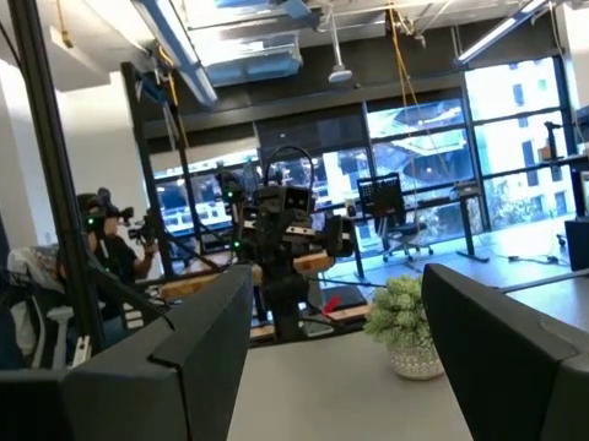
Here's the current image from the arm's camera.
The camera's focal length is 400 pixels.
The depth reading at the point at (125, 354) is 0.2 ft.
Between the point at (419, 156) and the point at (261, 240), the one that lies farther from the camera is the point at (419, 156).
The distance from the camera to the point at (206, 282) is 5.6 ft.
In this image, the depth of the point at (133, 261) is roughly 6.6 ft.
